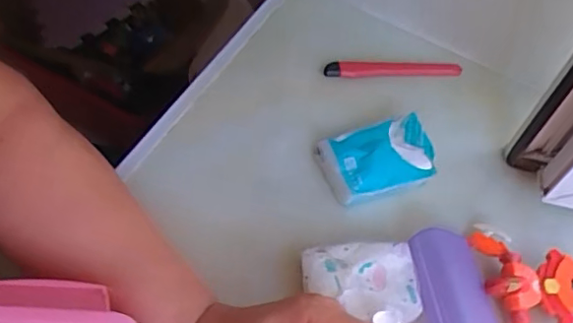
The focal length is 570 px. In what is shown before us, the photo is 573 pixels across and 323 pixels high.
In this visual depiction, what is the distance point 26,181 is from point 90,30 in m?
1.115

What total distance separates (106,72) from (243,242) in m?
1.044

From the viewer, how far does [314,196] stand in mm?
429

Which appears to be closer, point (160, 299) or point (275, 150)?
point (160, 299)

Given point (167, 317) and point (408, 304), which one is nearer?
point (167, 317)

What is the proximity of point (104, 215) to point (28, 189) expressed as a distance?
0.046m

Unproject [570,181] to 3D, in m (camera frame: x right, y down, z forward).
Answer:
(0.199, 0.014, 0.403)

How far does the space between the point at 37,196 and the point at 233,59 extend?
221 mm

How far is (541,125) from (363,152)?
0.138m

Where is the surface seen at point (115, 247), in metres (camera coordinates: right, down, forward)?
(-0.100, 0.051, 0.337)

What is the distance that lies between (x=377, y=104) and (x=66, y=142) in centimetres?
24.4

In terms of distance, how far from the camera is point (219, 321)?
311 mm

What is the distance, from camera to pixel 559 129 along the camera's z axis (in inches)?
16.85

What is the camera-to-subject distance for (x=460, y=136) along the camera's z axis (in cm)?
47.1

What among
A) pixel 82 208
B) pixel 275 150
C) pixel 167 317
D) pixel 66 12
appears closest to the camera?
pixel 167 317

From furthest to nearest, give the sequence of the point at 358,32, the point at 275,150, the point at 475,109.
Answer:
the point at 358,32 → the point at 475,109 → the point at 275,150

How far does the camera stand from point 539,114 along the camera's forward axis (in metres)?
0.433

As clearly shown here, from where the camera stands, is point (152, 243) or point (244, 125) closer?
point (152, 243)

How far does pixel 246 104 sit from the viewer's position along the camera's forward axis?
479 millimetres

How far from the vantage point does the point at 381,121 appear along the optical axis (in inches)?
17.95

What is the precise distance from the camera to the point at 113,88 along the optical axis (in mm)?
1344

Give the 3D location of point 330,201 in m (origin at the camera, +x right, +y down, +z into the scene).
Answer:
(0.033, 0.030, 0.427)

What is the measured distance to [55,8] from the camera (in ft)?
4.574
